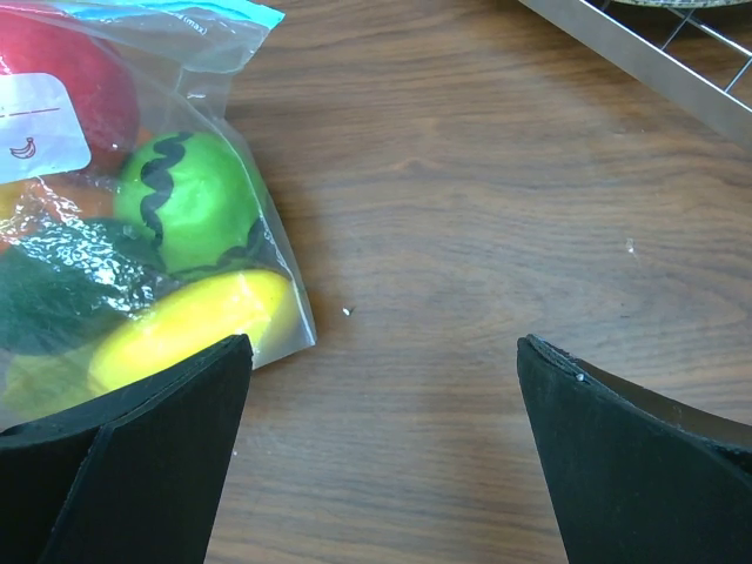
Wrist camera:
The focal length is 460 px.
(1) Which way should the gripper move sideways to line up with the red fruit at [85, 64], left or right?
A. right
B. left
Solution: B.
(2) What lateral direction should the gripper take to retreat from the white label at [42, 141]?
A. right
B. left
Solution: A.
